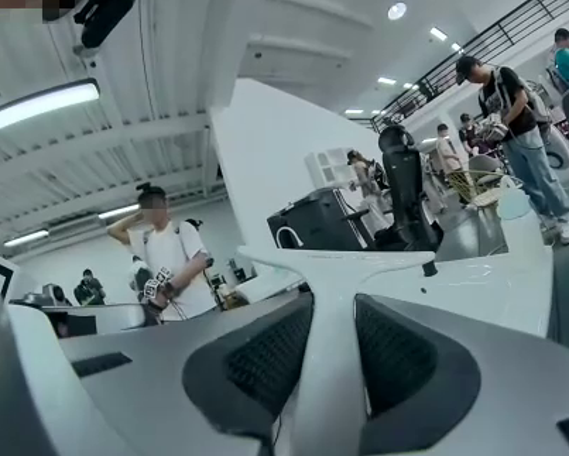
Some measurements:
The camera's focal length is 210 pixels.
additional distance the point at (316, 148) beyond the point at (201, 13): 2.29 m.
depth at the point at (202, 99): 2.28 m.
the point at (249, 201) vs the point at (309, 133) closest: The point at (249, 201).
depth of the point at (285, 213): 2.19 m.
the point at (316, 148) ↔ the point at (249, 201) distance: 1.91 m.
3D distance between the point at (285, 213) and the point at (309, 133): 2.06 m.
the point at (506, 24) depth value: 1.71 m.
